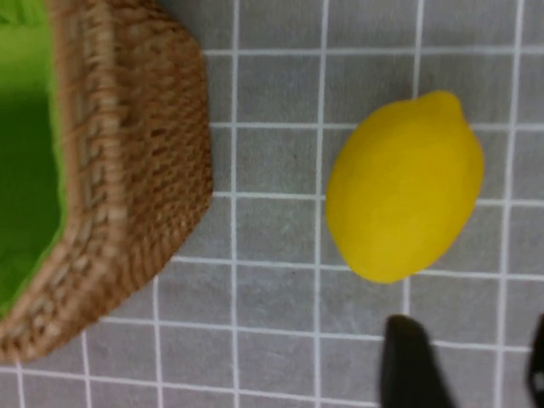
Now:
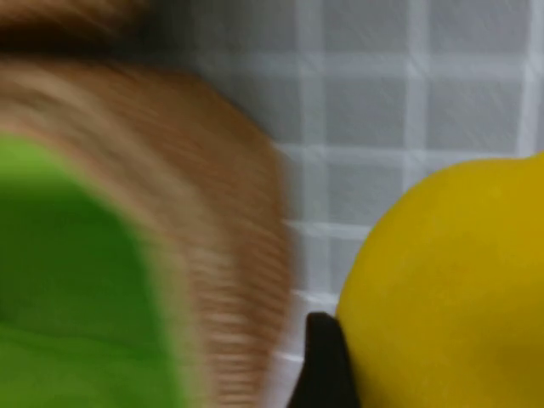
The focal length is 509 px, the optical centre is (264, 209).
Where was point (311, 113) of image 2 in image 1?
out of view
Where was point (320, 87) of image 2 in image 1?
out of view
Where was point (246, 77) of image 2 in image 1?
out of view
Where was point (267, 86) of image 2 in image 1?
out of view
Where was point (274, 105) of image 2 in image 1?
out of view
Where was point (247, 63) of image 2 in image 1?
out of view
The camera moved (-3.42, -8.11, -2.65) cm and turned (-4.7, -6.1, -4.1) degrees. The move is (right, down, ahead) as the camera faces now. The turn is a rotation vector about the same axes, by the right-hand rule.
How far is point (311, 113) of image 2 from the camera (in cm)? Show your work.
In image 1: out of view, so can't triangulate
Depth by eye ≈ 25.9 cm
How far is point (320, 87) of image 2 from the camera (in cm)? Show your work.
In image 1: out of view, so can't triangulate
Depth by eye ≈ 25.5 cm
